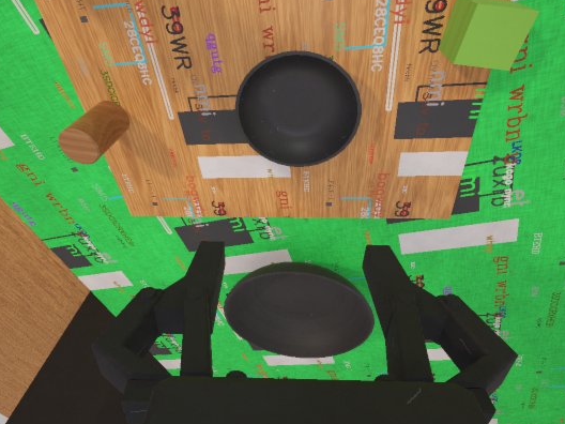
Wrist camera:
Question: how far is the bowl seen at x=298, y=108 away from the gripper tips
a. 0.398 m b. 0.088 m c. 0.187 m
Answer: c

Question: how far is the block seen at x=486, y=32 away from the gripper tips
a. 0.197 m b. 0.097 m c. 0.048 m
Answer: a

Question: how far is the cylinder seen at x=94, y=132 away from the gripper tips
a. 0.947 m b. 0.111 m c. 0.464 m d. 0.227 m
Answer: d

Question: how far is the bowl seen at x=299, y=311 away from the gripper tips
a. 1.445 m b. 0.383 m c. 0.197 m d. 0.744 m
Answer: b

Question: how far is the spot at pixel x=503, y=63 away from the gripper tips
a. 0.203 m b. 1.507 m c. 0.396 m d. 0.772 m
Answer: a

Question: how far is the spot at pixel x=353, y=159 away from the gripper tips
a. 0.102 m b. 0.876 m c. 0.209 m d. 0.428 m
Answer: c

